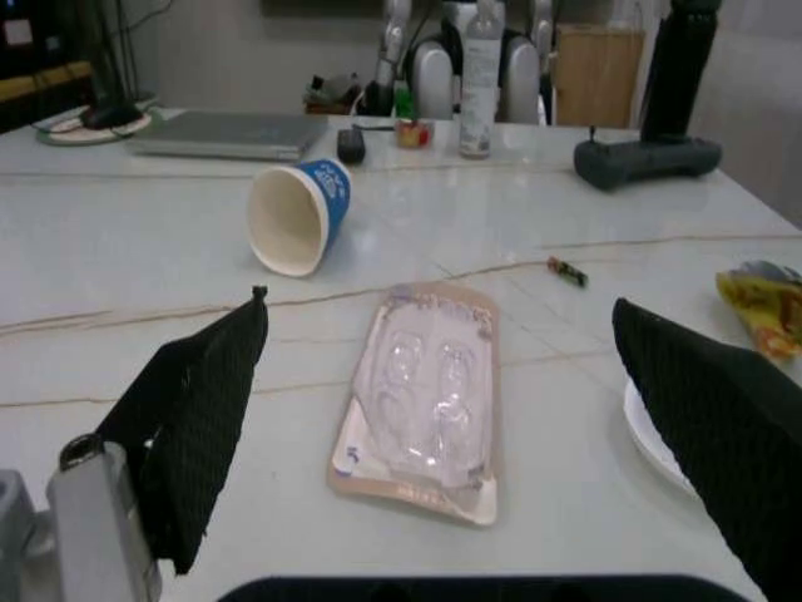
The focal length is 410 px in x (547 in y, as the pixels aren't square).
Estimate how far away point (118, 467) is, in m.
0.065
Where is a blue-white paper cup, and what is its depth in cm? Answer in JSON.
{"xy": [298, 203], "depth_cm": 40.9}
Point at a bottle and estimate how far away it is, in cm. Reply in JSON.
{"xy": [483, 34], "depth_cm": 60.3}
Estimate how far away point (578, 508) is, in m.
0.244
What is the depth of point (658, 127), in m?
0.699
